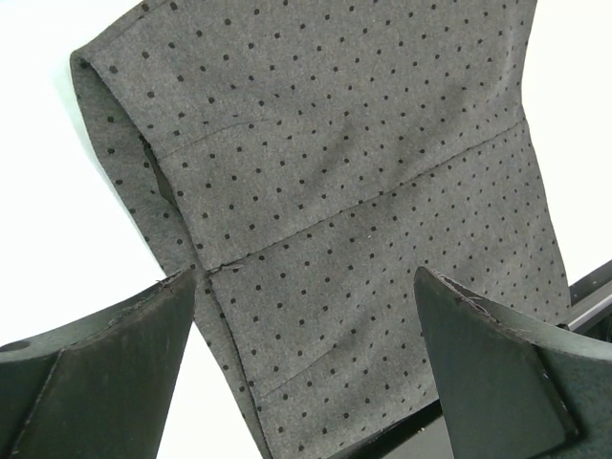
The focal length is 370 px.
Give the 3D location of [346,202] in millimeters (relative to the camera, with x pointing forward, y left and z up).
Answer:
(324, -34, 23)

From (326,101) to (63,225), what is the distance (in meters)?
0.216

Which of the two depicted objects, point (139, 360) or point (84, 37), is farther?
point (84, 37)

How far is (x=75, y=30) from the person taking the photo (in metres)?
0.249

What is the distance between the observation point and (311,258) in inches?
11.89

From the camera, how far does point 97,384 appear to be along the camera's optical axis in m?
0.079

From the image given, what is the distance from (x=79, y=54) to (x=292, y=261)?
0.189 metres

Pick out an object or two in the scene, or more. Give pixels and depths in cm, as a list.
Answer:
- dark grey dotted skirt [335,143]: 32.0 cm

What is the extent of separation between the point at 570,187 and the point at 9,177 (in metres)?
0.555

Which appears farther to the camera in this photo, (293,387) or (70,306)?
(293,387)

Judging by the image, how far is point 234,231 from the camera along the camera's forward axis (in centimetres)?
28.0

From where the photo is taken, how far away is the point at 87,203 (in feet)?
0.820

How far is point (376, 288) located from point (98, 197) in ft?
0.756

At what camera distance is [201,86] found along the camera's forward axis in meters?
0.238

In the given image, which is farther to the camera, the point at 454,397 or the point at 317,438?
the point at 317,438

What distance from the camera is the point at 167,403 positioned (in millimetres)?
119

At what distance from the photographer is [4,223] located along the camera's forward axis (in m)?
0.232

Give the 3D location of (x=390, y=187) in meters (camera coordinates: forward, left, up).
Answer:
(0.336, -0.075, 0.036)
